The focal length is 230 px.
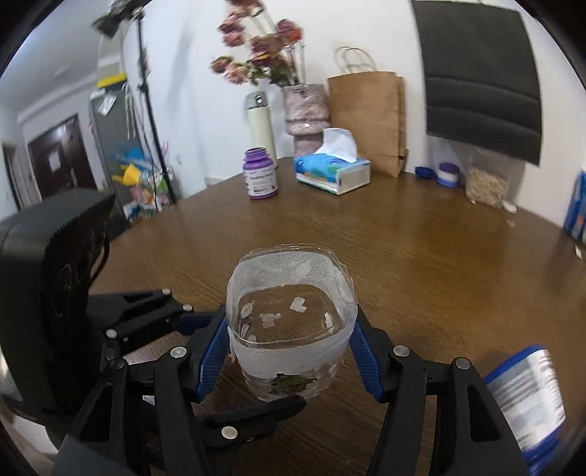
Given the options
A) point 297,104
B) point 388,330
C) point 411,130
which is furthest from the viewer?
point 297,104

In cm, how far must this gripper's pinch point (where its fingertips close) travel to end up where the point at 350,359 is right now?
7.5

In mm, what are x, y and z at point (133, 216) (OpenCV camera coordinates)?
(-1726, -352, 2033)

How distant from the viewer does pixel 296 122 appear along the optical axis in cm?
54.4

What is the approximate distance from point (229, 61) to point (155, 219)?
0.551 meters

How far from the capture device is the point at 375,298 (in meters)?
0.206

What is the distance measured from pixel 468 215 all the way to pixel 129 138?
114.72 inches

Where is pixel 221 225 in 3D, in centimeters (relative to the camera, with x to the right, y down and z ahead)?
(-11.8, -4.0, 37.3)

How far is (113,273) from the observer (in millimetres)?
299

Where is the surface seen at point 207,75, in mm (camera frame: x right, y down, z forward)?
(-410, -859, 814)

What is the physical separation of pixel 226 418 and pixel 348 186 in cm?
42.1

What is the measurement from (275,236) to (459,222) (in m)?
0.303

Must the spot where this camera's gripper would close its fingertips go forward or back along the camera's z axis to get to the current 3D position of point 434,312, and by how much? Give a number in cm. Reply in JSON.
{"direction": "forward", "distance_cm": 4.8}

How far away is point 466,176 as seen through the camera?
392 mm

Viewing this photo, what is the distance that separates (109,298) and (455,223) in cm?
44.2

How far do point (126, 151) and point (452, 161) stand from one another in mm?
2770

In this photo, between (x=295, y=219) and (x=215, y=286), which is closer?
(x=215, y=286)

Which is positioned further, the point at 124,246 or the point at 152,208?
the point at 152,208

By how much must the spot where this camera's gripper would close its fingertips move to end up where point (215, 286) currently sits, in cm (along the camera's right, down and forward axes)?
(-8.8, 0.7, 12.2)

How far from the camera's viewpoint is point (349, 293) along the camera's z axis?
0.354 ft

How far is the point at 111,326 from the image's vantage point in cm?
9.7

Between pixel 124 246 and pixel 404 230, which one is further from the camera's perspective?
pixel 124 246

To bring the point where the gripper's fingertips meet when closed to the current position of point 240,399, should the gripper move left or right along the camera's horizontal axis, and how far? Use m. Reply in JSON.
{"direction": "left", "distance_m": 0.039}

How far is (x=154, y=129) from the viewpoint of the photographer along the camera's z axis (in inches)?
27.97

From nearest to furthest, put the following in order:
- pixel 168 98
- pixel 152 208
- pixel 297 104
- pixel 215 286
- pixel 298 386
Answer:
pixel 298 386
pixel 215 286
pixel 297 104
pixel 168 98
pixel 152 208

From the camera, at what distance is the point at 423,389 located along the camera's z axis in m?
0.049

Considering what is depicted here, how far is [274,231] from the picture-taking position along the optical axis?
334mm
